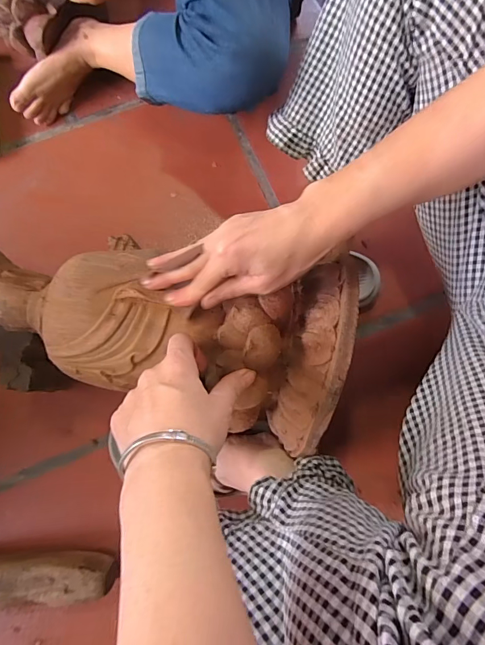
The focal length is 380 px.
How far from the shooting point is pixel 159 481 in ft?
0.711

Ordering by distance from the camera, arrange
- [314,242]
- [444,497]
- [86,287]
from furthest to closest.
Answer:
[86,287] → [314,242] → [444,497]

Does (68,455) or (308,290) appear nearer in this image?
(308,290)

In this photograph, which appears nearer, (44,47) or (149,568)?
(149,568)

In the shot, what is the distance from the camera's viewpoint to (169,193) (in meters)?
0.603

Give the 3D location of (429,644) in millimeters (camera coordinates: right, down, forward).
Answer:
(64, 108, 143)

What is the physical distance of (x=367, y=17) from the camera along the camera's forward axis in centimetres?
32.6

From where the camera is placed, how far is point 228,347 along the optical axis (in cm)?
33.4

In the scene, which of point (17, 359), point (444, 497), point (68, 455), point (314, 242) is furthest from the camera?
point (68, 455)

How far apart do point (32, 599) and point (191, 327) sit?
382 mm

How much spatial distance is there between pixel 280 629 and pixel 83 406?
401 millimetres

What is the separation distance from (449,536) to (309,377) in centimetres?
16.7

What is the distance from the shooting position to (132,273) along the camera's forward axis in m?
0.354

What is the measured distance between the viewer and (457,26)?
294mm

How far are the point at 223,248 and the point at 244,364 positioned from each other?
10.3 cm

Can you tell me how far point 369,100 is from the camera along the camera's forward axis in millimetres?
365

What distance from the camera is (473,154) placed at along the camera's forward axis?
0.264m

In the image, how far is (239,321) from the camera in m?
0.331

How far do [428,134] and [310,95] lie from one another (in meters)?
0.206

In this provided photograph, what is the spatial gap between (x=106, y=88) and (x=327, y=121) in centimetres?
43.8

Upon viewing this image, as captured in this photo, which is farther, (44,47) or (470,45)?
(44,47)

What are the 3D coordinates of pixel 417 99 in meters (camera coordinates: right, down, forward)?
(0.175, -0.225, 0.359)

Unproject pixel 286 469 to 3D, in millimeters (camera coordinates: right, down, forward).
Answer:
(44, 145, 403)
